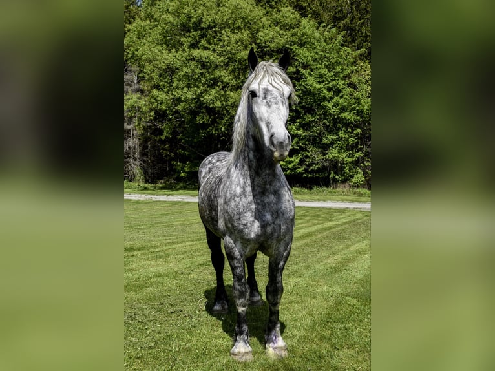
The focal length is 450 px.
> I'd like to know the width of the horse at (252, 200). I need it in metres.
0.6
